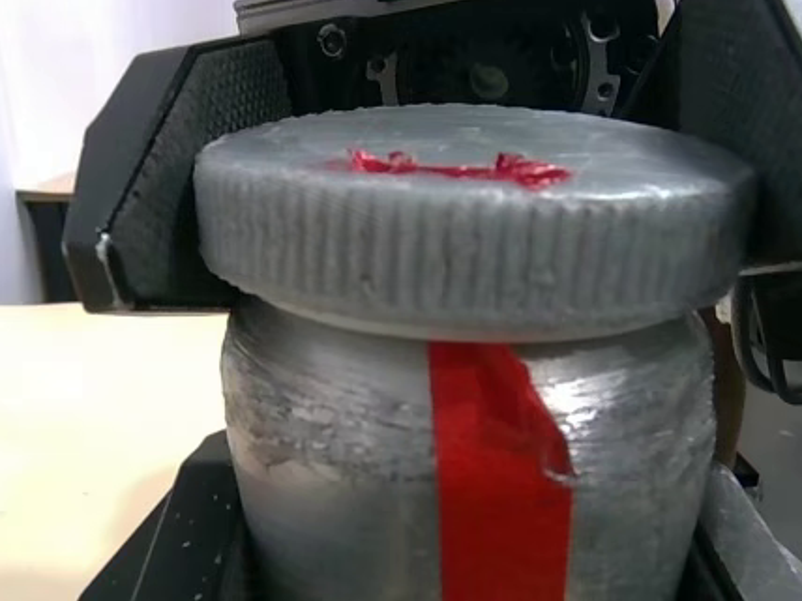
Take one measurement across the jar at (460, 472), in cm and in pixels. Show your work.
Real size ≈ 4.1 cm
Edges: (237, 472), (705, 472)
Size in pixels = 705 - 237 = 468 px
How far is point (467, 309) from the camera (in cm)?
5.3
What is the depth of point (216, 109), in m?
0.075
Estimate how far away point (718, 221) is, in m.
0.056
